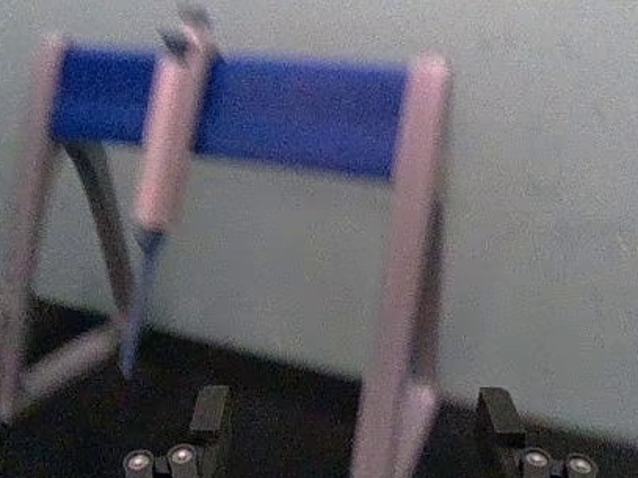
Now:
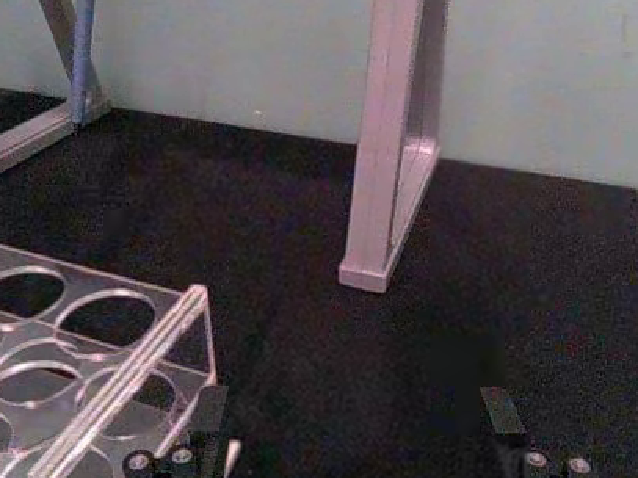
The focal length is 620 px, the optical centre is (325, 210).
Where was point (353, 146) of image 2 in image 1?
[358, 385]
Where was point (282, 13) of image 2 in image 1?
[304, 263]
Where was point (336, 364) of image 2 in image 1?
out of view
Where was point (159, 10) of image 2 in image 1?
[200, 251]
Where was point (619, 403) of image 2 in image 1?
out of view
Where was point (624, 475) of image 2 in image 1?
out of view
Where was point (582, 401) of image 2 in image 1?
out of view
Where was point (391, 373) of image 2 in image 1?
out of view
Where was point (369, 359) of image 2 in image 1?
out of view
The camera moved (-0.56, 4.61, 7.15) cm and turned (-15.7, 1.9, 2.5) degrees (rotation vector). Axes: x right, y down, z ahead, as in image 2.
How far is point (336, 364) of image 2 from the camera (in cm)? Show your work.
Same point in image 1: out of view, so can't triangulate
Estimated depth ≈ 27.4 cm
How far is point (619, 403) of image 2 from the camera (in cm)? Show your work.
Same point in image 1: out of view, so can't triangulate
Estimated depth ≈ 25.8 cm
